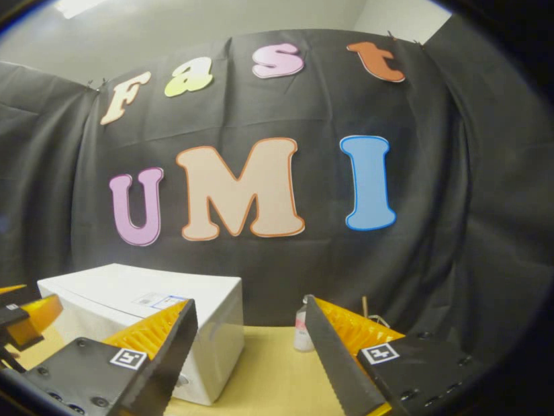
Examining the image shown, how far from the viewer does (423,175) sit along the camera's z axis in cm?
53.8

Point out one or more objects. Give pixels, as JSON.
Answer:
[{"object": "tabletop", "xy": [274, 383]}]

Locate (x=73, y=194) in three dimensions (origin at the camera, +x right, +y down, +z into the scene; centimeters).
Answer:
(-96.4, -8.4, 68.2)

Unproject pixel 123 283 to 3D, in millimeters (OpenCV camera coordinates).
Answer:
(-320, 184, 343)

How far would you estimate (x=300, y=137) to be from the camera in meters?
0.581

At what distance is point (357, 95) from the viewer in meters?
0.571

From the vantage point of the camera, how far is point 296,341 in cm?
42.6

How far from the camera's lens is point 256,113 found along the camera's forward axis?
23.65 inches

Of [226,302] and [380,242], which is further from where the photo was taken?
[380,242]

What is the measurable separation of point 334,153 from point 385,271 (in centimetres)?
40.3

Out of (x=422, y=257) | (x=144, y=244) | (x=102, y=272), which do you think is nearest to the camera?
(x=102, y=272)

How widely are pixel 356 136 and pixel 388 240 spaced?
344 mm

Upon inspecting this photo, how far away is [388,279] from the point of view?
1.768ft

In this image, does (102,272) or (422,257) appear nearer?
(102,272)

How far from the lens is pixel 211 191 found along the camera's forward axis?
1.944ft

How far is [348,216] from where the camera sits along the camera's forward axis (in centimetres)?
55.8

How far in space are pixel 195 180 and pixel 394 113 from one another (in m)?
0.676

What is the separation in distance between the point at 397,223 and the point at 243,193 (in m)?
0.447
